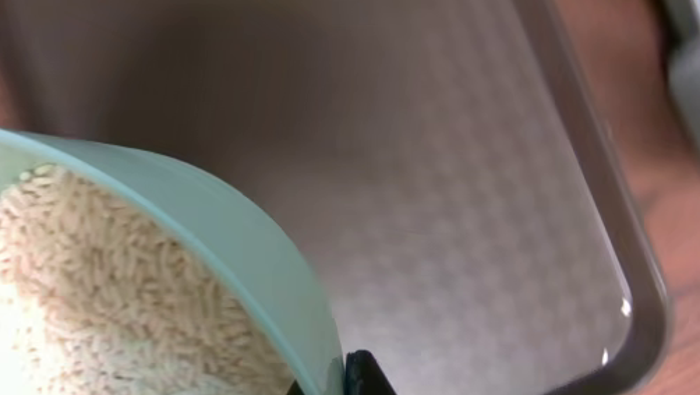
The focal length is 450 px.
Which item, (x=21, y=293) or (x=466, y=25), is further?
(x=466, y=25)

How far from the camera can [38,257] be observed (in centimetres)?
10.8

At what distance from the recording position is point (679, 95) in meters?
0.281

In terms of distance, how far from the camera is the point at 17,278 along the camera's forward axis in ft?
0.354

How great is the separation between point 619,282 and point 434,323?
114 mm

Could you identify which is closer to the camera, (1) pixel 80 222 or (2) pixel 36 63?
(1) pixel 80 222

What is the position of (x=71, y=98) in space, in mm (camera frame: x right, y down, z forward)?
(-153, -54, 244)

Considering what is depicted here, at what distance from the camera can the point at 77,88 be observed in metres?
0.245

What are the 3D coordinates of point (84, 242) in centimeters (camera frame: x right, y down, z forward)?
(-6.5, 1.1, 10.8)

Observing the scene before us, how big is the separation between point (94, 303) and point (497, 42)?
0.251 meters

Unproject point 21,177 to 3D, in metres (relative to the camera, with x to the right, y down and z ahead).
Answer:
(-0.078, -0.005, 0.105)

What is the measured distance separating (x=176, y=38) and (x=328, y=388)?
0.236m

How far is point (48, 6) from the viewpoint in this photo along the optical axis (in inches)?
9.69

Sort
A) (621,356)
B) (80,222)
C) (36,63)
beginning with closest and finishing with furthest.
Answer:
(80,222) → (36,63) → (621,356)

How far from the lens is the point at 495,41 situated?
27.2 cm

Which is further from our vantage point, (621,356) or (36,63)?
(621,356)

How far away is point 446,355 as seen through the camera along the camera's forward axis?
0.836 ft

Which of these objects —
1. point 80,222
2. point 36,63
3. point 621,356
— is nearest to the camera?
point 80,222

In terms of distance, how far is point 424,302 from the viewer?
10.06 inches

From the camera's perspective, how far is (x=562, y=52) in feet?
0.894

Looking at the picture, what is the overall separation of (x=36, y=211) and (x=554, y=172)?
0.836 feet

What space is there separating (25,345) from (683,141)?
0.340 m
